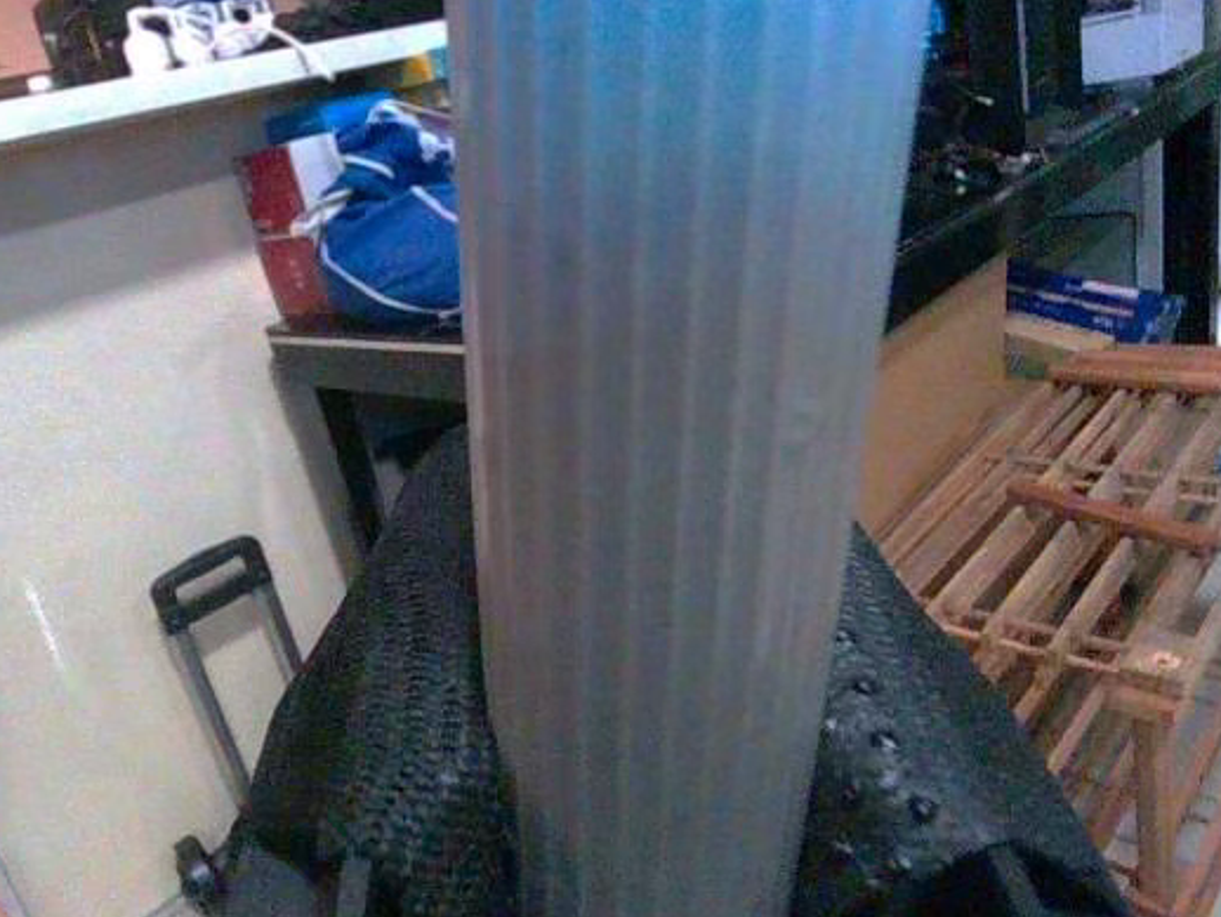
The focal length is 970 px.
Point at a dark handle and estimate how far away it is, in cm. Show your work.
Position in the image: (177, 614)
Endpoints: (156, 611), (263, 551)
Size in the image = √((263 - 156)² + (611 - 551)²) = 123 px
True size ≈ 14.5 cm
Depth = focal length · true size / size in the image = 970 · 14.5 / 123 = 114.3 cm
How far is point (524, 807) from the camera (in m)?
0.061
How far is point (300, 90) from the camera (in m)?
1.250
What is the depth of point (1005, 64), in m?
1.023
